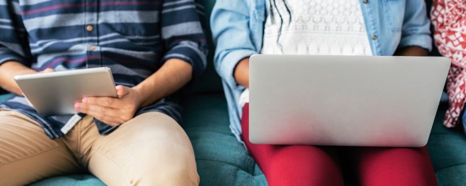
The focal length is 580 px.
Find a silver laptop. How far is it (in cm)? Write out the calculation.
Location: (344, 99)
Opposite edges: (251, 101), (439, 97)
Size in the image = √((439 − 251)² + (101 − 97)²) = 188 px
Real size ≈ 34.3 cm
Distance from the camera = focal length × real size ÷ size in the image = 580 × 34.3 ÷ 188 = 105.8 cm
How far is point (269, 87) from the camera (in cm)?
105.3
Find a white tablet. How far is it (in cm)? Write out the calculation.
Location: (65, 89)
Opposite edges: (24, 94), (114, 82)
Size in the image = √((114 − 24)² + (94 − 82)²) = 91 px
Real size ≈ 18.6 cm
Distance from the camera = focal length × real size ÷ size in the image = 580 × 18.6 ÷ 91 = 118.5 cm
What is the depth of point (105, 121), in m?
1.30
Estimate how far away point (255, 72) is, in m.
1.04
